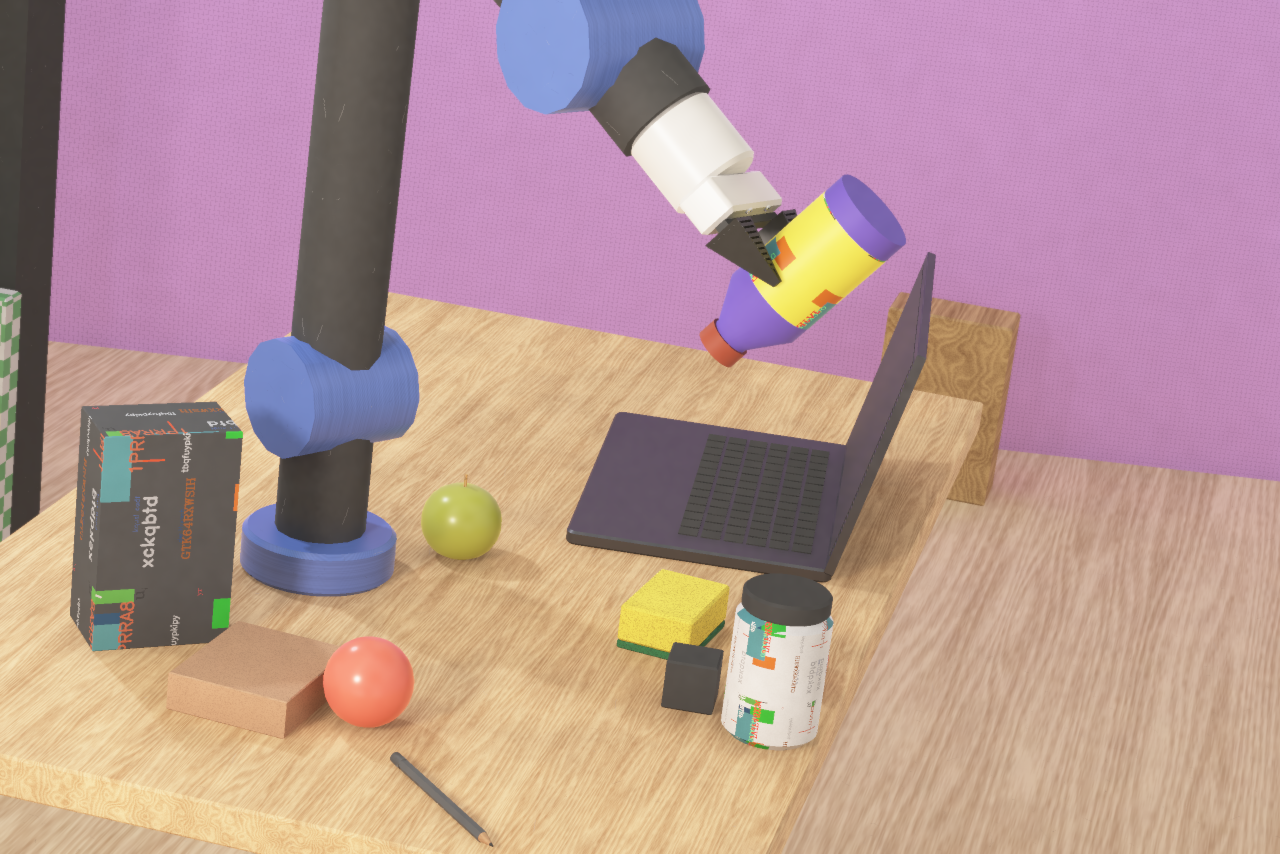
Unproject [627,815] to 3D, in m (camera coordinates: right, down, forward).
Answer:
(-0.008, 0.258, 1.913)

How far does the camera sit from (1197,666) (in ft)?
14.870

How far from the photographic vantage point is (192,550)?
2064mm

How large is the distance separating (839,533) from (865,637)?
0.395 ft

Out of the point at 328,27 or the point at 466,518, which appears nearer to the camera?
the point at 328,27

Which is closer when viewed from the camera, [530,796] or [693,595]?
[530,796]

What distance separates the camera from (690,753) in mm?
2014

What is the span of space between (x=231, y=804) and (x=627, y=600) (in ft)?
1.376

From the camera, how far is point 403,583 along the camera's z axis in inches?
88.39

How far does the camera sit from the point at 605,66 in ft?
5.906

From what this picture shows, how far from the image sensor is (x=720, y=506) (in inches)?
96.56

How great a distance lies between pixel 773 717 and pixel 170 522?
1.475 ft

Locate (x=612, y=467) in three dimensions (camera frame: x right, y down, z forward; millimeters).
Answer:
(-24, 35, 2517)

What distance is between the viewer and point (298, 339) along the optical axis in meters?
2.168

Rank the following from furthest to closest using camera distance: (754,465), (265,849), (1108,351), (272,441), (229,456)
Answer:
(1108,351) → (754,465) → (272,441) → (229,456) → (265,849)

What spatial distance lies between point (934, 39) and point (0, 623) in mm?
3358

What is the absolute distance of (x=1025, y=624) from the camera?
461.5 cm
